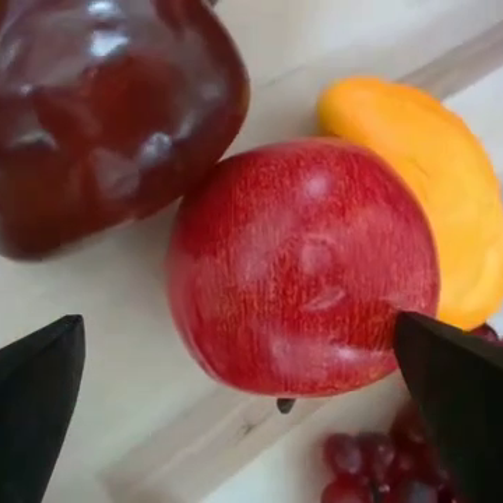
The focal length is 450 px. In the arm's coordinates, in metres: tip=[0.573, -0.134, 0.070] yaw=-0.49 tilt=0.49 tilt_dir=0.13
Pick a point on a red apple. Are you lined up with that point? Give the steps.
Red apple: at (305, 266)
Spot straight below the gripper: (238, 333)
Error right in the image ≈ 0.014 m
Error up in the image ≈ 0.016 m
Image right, in the arm's axes = (cos(yaw), sin(yaw)) = (cos(-0.49), sin(-0.49)) = (0.882, -0.471)
Image up, in the arm's axes = (-sin(yaw), cos(yaw)) = (0.471, 0.882)
Move = error right * image right + error up * image up = 0.014 * (0.882, -0.471) + 0.016 * (0.471, 0.882) = (0.020, 0.008) m
Goal = tip + move = (0.573, -0.134) + (0.020, 0.008) = (0.593, -0.126) m
Length of the move = sqrt(0.020^2 + 0.008^2) = 0.022 m
Lined up (within 0.02 m)? 0.022 >= 0.02, so no
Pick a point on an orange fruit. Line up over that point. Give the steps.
Orange fruit: at (432, 182)
Spot straight below the gripper: (238, 333)
Error right in the image ≈ 0.083 m
Error up in the image ≈ 0.041 m
Image right, in the arm's axes = (cos(yaw), sin(yaw)) = (cos(-0.49), sin(-0.49)) = (0.882, -0.471)
Image up, in the arm's axes = (-sin(yaw), cos(yaw)) = (0.471, 0.882)
Move = error right * image right + error up * image up = 0.083 * (0.882, -0.471) + 0.041 * (0.471, 0.882) = (0.093, -0.003) m
Goal = tip + move = (0.573, -0.134) + (0.093, -0.003) = (0.666, -0.137) m
Length of the move = sqrt(0.093^2 + (-0.003)^2) = 0.093 m
Lined up before the move (within 0.02 m)? 0.093 >= 0.02, so no
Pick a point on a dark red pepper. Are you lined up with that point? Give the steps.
Dark red pepper: at (76, 113)
Spot straight below the gripper: (238, 333)
Error right in the image ≈ -0.037 m
Error up in the image ≈ 0.050 m
Image right, in the arm's axes = (cos(yaw), sin(yaw)) = (cos(-0.49), sin(-0.49)) = (0.882, -0.471)
Image up, in the arm's axes = (-sin(yaw), cos(yaw)) = (0.471, 0.882)
Move = error right * image right + error up * image up = -0.037 * (0.882, -0.471) + 0.050 * (0.471, 0.882) = (-0.009, 0.062) m
Goal = tip + move = (0.573, -0.134) + (-0.009, 0.062) = (0.564, -0.072) m
Length of the move = sqrt((-0.009)^2 + 0.062^2) = 0.063 m
Lined up (within 0.02 m)? 0.063 >= 0.02, so no
